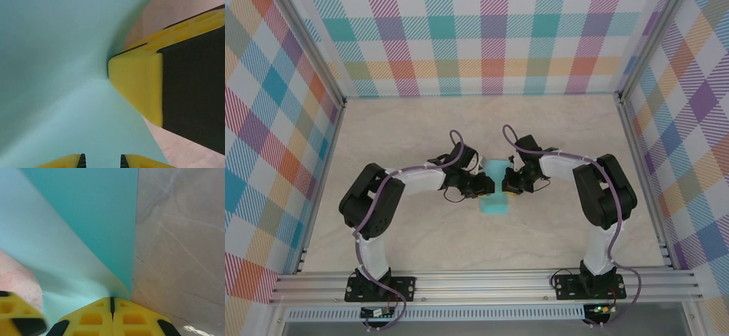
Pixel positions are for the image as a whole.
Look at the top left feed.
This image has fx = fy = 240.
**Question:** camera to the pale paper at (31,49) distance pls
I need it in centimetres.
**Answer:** 9.7 centimetres

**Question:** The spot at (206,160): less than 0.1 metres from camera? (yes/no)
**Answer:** No

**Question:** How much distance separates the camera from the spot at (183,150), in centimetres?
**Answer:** 23.0 centimetres

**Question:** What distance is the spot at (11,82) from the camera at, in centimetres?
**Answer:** 9.4 centimetres

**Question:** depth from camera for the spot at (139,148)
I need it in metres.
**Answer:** 0.174 metres

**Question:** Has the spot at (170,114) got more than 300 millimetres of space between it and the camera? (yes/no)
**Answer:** No

